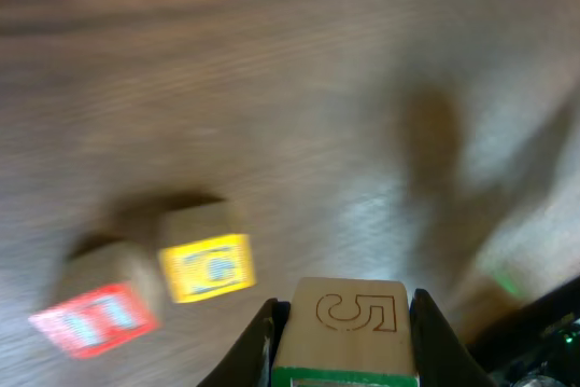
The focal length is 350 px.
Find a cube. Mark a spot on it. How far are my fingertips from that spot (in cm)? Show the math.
Where the fingertips would meet: at (334, 317), depth ≈ 9.5 cm
Cube: at (102, 311), depth ≈ 13.6 cm
Forward = object depth - fingertip depth = 13.6 - 9.5 = 4.1 cm
Right of the fingertips ≈ -9.1 cm
Down from the fingertips ≈ 1.2 cm
Total distance = √(forward² + right² + down²) = √(4.1² + (-9.1)² + 1.2²) = 10.1 cm
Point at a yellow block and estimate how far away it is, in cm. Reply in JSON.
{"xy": [207, 266], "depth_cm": 14.6}
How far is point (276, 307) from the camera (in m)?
0.084
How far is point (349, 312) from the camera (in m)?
0.084
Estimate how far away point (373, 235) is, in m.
0.219
